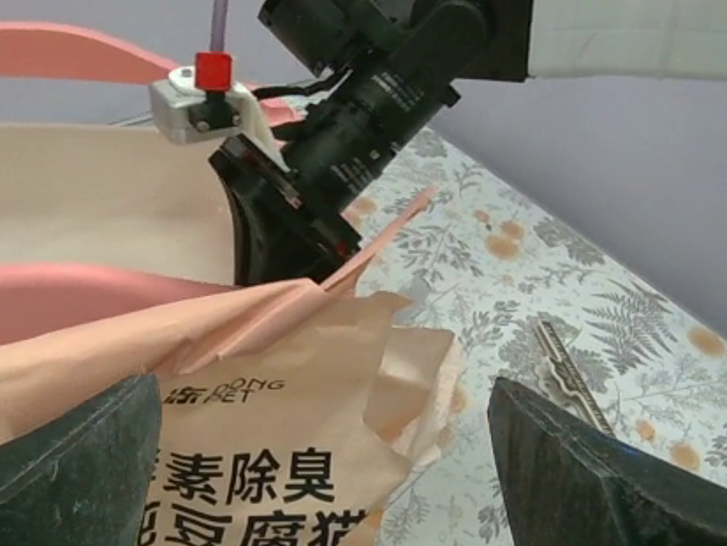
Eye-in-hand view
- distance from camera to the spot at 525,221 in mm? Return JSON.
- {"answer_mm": 835}
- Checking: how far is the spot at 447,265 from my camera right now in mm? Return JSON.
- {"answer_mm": 737}
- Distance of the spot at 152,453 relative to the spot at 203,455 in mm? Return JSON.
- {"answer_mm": 125}
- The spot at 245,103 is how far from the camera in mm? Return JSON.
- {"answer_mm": 372}
